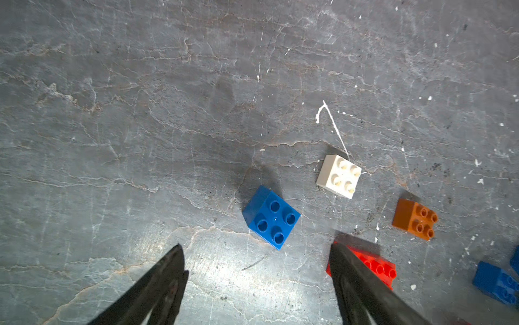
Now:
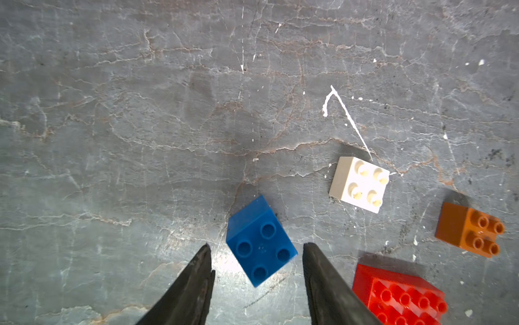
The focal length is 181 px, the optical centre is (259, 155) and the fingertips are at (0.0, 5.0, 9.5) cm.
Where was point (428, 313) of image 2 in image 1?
[382, 279]
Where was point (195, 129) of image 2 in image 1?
[217, 120]
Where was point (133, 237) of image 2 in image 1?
[158, 202]
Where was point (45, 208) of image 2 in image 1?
[86, 170]
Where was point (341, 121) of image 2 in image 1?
[329, 128]
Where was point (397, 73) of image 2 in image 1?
[371, 98]
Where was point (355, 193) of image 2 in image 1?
[336, 181]
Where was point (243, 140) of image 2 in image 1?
[254, 134]
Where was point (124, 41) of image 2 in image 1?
[167, 43]
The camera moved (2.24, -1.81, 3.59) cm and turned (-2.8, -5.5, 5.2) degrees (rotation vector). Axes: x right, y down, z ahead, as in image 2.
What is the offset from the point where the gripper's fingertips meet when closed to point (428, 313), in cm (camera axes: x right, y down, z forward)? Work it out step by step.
In image 1: (382, 279)
Lens distortion: small
With the camera's turn undone = (382, 279) rotated by (2.8, 5.5, -5.2) degrees = (416, 262)
Shift in y = 262 - 313 = -51 px
Pixels from centre = 262 - 155 = 107 px
Depth = (focal length * move down - pixels from centre * move ahead) / shift = (181 * (-1.81) - 107 * 3.59) / (-51) = (-327.61 - 384.13) / (-51) = -711.74 / (-51) = 14.0 cm
Right of the camera ≈ 13.1 cm
Down from the camera ≈ 11.4 cm
From the fingertips = (right, down, depth) - fingertips = (13.1, 11.4, 14.0) - (0.0, 5.0, 9.5) = (13.1, 6.4, 4.5) cm
Would the fingertips close on that exact spot? no
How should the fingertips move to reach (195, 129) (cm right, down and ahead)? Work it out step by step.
In image 1: (217, 120)
Lens distortion: small
With the camera's turn undone = (217, 120) rotated by (2.8, 5.5, -5.2) degrees = (231, 115)
Shift in x = 231 - 195 = 36 px
Pixels from centre = 231 - 259 = -28 px
Depth = (focal length * move right - pixels from centre * move ahead) / shift = (181 * 2.24 - (-28) * 3.59) / 36 = (405.44 - (-100.52)) / 36 = 505.96 / 36 = 14.1 cm
Right of the camera ≈ -4.9 cm
Down from the camera ≈ -1.9 cm
From the fingertips = (right, down, depth) - fingertips = (-4.9, -1.9, 14.1) - (0.0, 5.0, 9.5) = (-4.9, -6.9, 4.6) cm
Would the fingertips close on that exact spot? no
